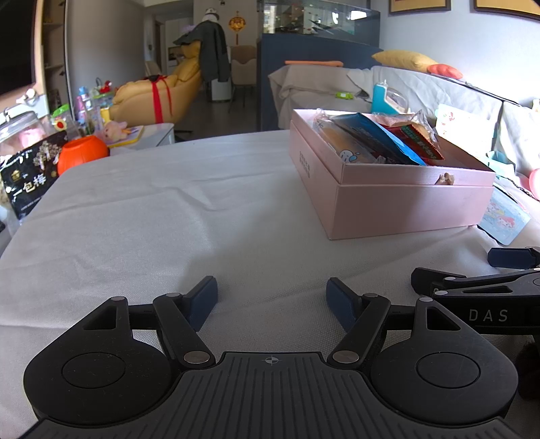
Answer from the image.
Query: Is it the case that the spot at (100, 61) lies farther from the camera than the spot at (333, 12)?
Result: Yes
Query: Find the distance between the orange pumpkin pot and the camera. Answer in mm.
Result: 453
Query: How distant is the spot at (313, 330) from the spot at (157, 283), in mm?
Result: 110
